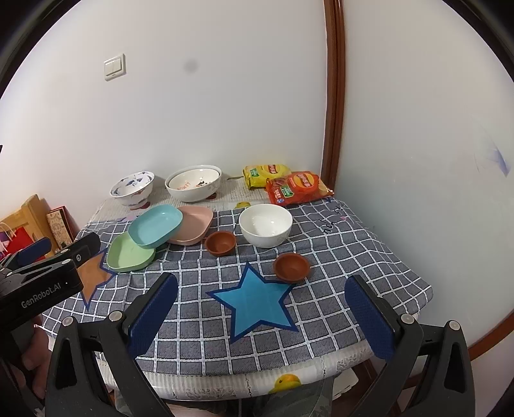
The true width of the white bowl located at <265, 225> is 11.8 cm.
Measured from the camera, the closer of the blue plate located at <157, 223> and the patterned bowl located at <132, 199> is the blue plate.
